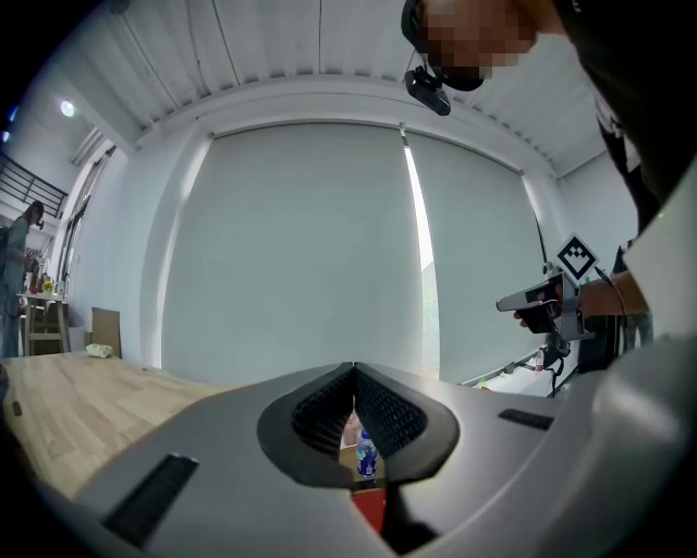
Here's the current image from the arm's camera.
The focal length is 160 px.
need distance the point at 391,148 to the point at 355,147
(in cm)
28.8 centimeters
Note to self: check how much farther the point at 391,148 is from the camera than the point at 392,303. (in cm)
15.7 centimeters
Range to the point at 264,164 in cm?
93.8 centimeters
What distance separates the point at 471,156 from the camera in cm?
116.7 centimeters
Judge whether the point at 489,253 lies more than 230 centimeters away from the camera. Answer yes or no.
no
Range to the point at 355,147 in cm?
103.1 centimeters
